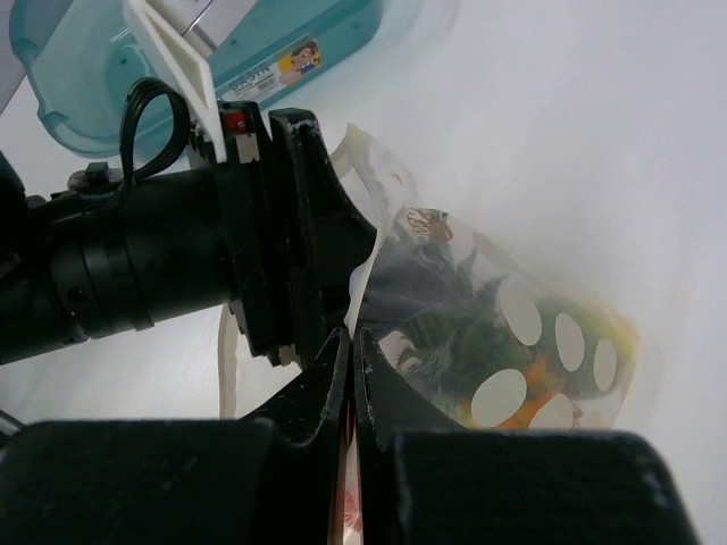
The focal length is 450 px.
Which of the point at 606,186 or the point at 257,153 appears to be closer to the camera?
the point at 257,153

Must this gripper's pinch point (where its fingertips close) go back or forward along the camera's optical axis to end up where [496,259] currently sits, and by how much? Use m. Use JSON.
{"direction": "forward", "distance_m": 0.212}

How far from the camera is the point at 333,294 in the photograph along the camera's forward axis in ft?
0.581

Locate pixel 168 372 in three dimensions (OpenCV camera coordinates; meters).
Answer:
(-0.175, 0.087, 0.398)

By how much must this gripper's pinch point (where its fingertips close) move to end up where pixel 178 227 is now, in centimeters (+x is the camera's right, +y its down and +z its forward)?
(-6.2, -3.8, 0.9)

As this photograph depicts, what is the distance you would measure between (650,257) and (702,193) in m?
0.070

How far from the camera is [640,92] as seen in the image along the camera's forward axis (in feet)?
1.273

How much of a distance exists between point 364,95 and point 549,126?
17.6cm

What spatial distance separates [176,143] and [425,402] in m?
0.131

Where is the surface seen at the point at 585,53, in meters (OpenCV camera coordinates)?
(0.205, -0.205, 0.406)

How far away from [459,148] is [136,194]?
31.1cm

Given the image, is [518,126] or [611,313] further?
[518,126]

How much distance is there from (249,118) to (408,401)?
12.1cm

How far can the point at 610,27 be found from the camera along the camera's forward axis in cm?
40.8

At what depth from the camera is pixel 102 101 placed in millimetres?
477

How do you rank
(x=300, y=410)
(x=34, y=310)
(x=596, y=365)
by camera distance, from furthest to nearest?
(x=596, y=365) → (x=34, y=310) → (x=300, y=410)

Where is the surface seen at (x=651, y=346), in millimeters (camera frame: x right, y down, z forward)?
(220, 54, 337)

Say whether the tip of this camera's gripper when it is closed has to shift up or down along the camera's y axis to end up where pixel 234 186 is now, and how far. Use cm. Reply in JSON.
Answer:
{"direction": "up", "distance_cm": 5.1}

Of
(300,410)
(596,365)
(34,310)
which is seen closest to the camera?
(300,410)

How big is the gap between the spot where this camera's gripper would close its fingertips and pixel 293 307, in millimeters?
30

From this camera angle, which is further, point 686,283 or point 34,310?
point 686,283

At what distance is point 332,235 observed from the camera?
0.562 feet

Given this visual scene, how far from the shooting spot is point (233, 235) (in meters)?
0.155

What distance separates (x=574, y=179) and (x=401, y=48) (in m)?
0.213

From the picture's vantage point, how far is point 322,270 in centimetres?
17.2

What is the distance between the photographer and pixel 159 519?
0.029 m

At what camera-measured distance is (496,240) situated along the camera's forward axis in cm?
37.7
